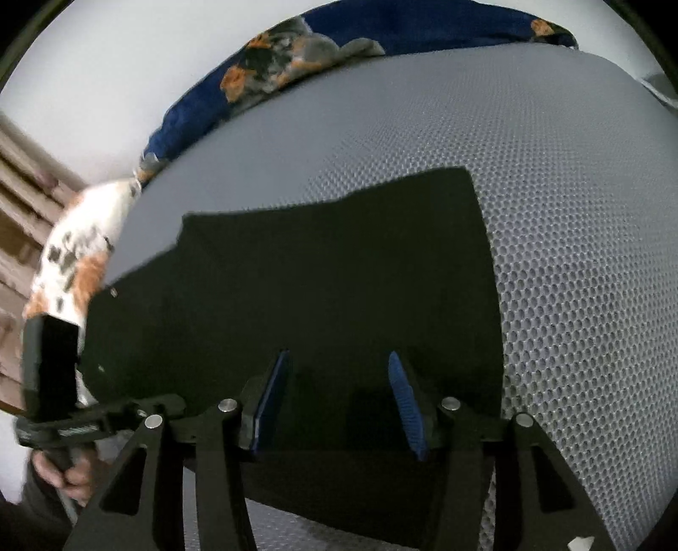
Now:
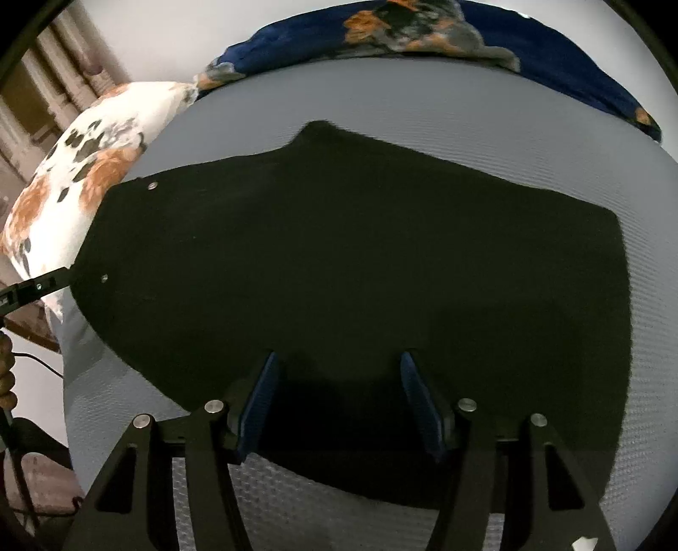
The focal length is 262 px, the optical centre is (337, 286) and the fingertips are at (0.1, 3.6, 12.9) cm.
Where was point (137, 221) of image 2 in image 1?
[111, 323]
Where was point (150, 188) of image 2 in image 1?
[113, 295]
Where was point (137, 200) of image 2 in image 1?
[108, 306]
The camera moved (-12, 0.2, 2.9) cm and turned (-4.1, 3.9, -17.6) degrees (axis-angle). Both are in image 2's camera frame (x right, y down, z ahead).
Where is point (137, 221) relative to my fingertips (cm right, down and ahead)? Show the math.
Match in image 1: (111, 323)
Lens distortion: too large to triangulate
Depth ≈ 20.1 cm
Right of the camera ≈ -20.3 cm
Down from the camera ≈ -6.6 cm
From the fingertips = (right, down, depth) − fingertips = (-20.3, -6.6, 20.1) − (0.1, 3.6, 12.9) = (-20.4, -10.2, 7.2) cm
Between the fingers? no
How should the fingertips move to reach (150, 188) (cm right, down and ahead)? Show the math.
Match in image 1: (113, 295)
Lens distortion: too large to triangulate
Depth ≈ 21.8 cm
Right of the camera ≈ -20.5 cm
Down from the camera ≈ -10.8 cm
From the fingertips = (right, down, depth) − fingertips = (-20.5, -10.8, 21.8) − (0.1, 3.6, 12.9) = (-20.6, -14.4, 8.9) cm
Between the fingers? no
